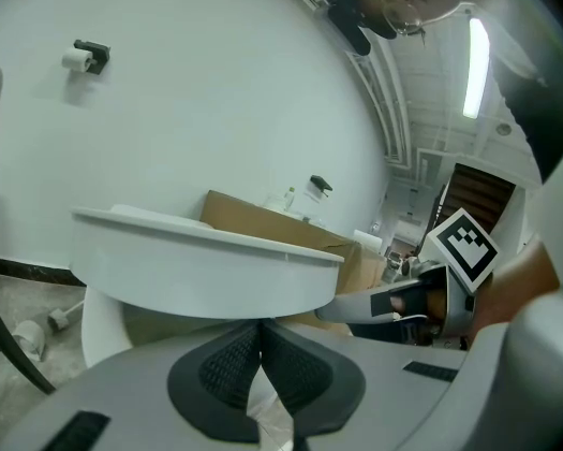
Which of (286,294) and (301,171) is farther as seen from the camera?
(301,171)

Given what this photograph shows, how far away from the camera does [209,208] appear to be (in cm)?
76.3

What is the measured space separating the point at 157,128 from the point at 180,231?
838mm

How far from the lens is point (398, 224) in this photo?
4.229 m

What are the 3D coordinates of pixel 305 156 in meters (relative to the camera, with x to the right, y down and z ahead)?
(0.203, -0.572, 1.313)

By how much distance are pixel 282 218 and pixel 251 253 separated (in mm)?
370

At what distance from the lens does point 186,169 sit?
71.6 centimetres

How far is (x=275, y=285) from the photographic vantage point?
93mm

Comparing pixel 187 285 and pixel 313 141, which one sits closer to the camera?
pixel 187 285

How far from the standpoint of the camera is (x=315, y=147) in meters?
1.377

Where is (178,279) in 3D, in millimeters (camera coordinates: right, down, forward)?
(-51, 27, 69)

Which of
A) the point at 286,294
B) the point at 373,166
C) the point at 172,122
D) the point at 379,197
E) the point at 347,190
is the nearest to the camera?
the point at 286,294

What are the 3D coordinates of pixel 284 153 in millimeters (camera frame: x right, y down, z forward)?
(32, -528, 1150)

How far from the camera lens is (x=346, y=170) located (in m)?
1.899

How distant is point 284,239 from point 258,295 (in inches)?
13.44

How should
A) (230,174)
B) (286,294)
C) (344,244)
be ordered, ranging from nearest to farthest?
(286,294) → (344,244) → (230,174)

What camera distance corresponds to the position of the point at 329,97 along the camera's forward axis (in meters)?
1.320

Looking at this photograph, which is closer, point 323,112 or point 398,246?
point 323,112

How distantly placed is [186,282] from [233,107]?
40.03 inches

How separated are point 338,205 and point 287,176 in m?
0.999

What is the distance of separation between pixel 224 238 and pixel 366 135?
104.02 inches

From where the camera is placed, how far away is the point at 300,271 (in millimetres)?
102

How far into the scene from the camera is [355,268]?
328 mm
